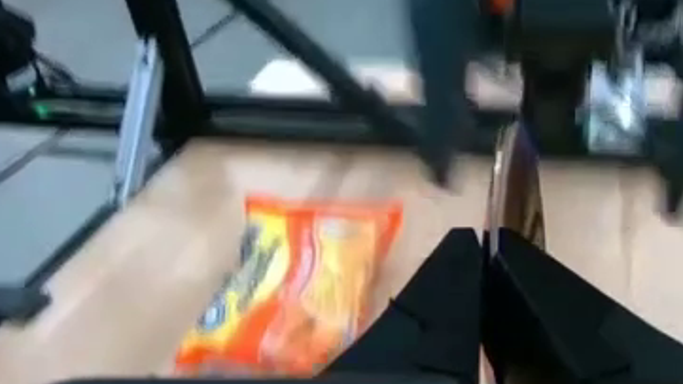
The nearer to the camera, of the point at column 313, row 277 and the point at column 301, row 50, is the point at column 313, row 277.
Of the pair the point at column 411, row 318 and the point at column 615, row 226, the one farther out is the point at column 615, row 226.
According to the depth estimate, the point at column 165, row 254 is 50.2 cm from the camera.
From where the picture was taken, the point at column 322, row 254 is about 41.2 cm away.
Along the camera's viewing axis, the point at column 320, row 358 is 35.8 cm out.
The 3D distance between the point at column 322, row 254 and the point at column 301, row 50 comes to 21.0 cm.
